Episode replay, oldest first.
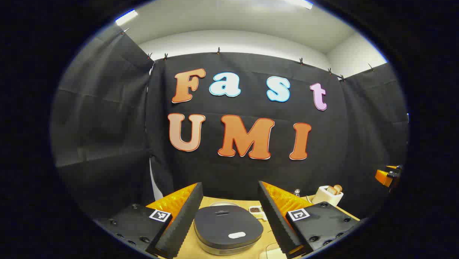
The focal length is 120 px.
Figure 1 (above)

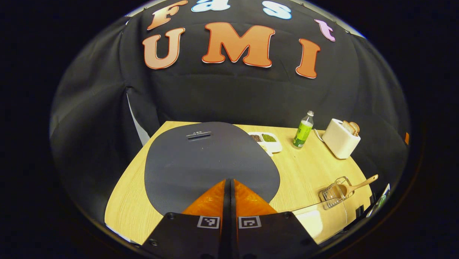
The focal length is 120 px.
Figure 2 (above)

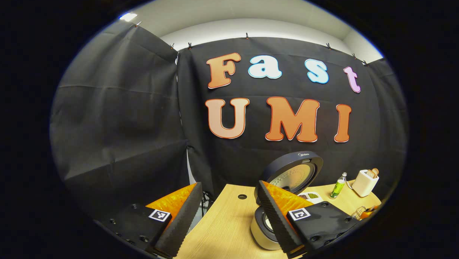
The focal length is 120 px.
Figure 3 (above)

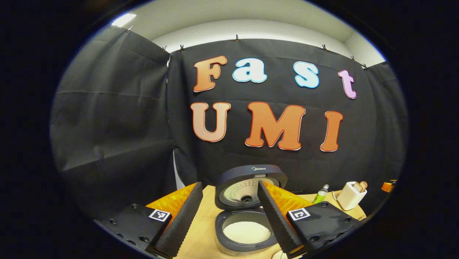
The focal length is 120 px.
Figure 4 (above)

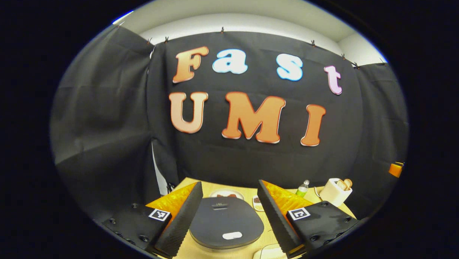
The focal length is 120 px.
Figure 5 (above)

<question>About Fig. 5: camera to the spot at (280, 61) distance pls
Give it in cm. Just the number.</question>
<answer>64.8</answer>
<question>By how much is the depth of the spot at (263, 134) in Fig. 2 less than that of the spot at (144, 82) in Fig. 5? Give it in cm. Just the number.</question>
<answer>15.8</answer>
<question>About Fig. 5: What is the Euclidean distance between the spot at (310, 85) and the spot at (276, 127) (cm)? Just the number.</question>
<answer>43.1</answer>
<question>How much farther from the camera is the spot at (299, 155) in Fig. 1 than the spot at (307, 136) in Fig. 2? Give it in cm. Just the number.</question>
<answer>30.3</answer>
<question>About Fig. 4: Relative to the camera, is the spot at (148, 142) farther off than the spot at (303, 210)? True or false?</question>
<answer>True</answer>
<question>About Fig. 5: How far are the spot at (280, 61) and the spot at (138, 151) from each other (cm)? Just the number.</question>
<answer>129.5</answer>
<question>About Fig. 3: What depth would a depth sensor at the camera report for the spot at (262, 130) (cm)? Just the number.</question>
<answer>78.4</answer>
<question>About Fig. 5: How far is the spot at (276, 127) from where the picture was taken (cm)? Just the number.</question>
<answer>71.6</answer>
